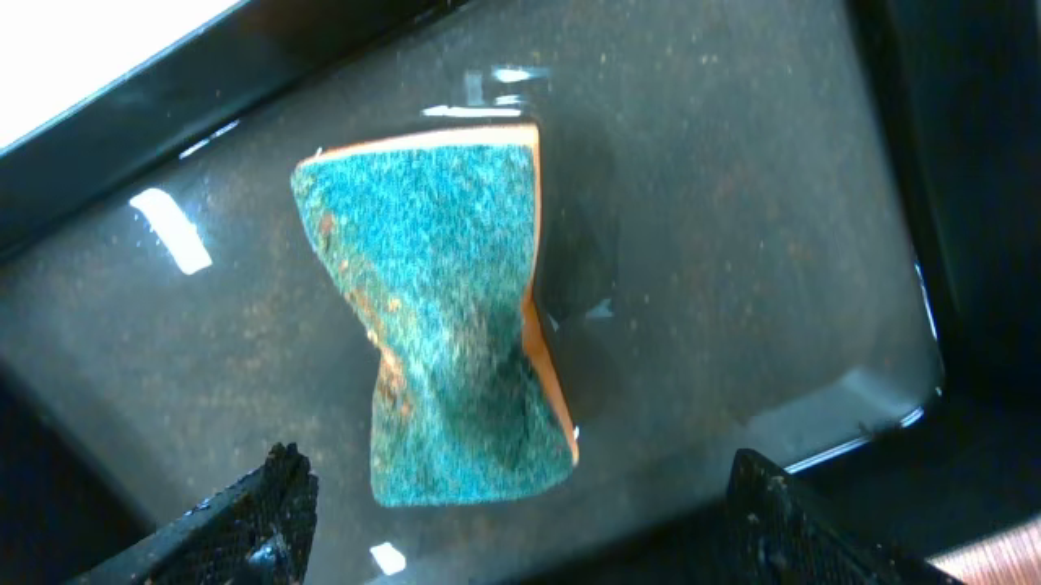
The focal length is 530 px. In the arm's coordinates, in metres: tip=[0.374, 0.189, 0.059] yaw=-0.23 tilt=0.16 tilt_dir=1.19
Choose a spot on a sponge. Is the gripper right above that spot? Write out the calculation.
Sponge: pixel (417, 202)
Going straight down, the gripper lands at: (514, 388)
Error right in the picture ≈ -0.022 m
Error up in the picture ≈ 0.045 m
Picture right, in the arm's axes = (cos(yaw), sin(yaw)) = (cos(-0.23), sin(-0.23)) = (0.974, -0.228)
Picture up, in the arm's axes = (-sin(yaw), cos(yaw)) = (0.228, 0.974)
Move = error right * picture right + error up * picture up = -0.022 * (0.974, -0.228) + 0.045 * (0.228, 0.974) = (-0.011, 0.049) m
New position = tip + move = (0.374, 0.189) + (-0.011, 0.049) = (0.363, 0.238) m
Distance to move = sqrt((-0.011)^2 + 0.049^2) = 0.050 m
Lined up (within 0.02 m)? 0.050 >= 0.02, so no
